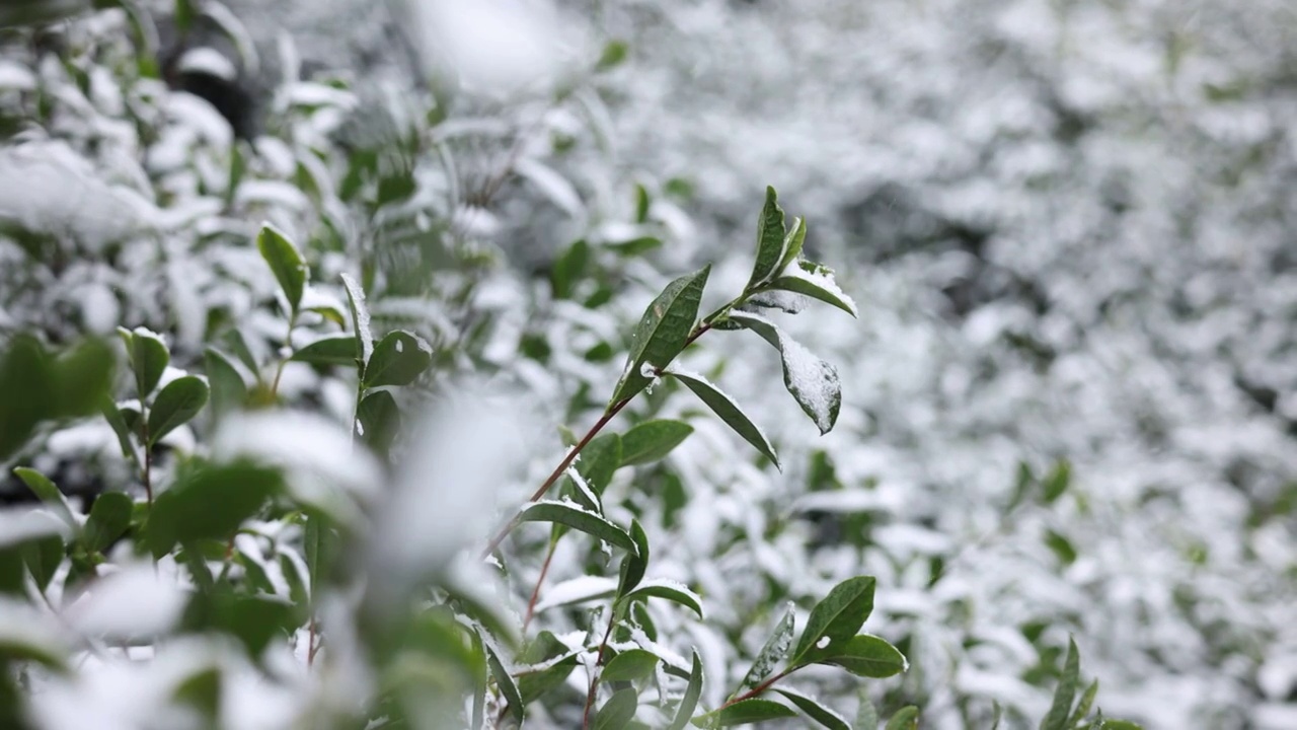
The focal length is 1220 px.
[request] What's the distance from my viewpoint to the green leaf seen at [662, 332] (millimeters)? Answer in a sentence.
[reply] Measured from the camera, the green leaf seen at [662, 332] is 336 mm away.
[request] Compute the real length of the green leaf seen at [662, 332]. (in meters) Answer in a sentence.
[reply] Based on the photo, the length of the green leaf seen at [662, 332] is estimated at 0.047 m.
